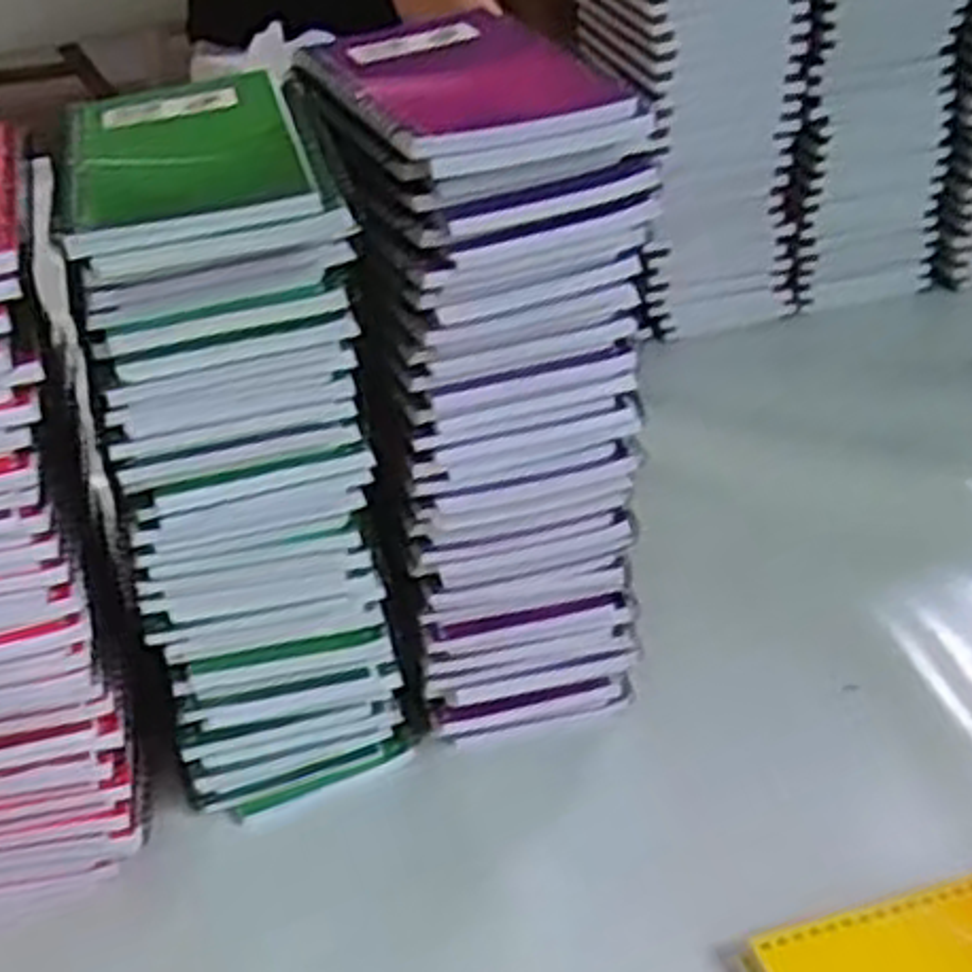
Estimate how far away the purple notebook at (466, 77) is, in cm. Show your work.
Opposite edges: (295, 62), (637, 106)
True span ≈ 12.5 cm
Span in the image = √((637 - 295)² + (106 - 62)²) = 345 px
Focal length ≈ 1330 px
Depth = focal length × true span / span in the image = 1330 × 12.5 / 345 = 48.2 cm
